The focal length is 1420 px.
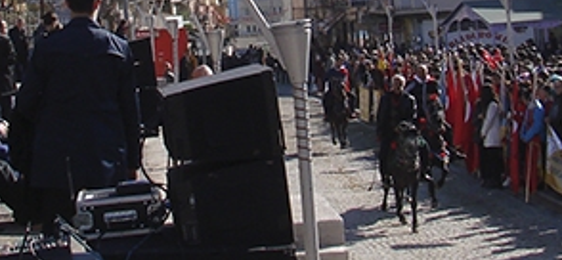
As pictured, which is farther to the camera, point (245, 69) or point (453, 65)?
point (453, 65)

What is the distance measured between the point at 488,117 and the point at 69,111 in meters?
16.6

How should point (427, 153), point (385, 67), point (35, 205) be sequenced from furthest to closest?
point (385, 67), point (427, 153), point (35, 205)

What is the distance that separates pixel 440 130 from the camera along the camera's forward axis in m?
21.5

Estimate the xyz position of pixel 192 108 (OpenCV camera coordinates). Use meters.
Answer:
(-0.44, -0.11, 7.08)

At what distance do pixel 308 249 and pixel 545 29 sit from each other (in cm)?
5162

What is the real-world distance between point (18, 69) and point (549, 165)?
824cm

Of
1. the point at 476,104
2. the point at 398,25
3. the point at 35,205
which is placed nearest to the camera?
the point at 35,205

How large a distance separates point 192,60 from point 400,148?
17.0 m

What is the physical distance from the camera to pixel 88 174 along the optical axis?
25.7 ft

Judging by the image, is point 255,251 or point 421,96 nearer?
point 255,251

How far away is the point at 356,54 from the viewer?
52.1 meters

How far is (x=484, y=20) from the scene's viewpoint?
47.2 m

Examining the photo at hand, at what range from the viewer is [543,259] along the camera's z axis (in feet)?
54.0

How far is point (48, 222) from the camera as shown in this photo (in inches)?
322

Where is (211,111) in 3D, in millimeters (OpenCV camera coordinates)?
(-347, -90, 7062)

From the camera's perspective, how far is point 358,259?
1689 cm

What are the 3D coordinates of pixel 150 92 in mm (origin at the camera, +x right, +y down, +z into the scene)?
(-1427, -406, 15465)

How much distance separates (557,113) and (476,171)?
18.0 ft

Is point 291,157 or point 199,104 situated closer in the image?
point 199,104

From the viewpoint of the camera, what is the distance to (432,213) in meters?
21.2

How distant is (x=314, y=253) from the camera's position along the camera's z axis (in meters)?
7.47

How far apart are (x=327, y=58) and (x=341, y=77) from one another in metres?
22.2
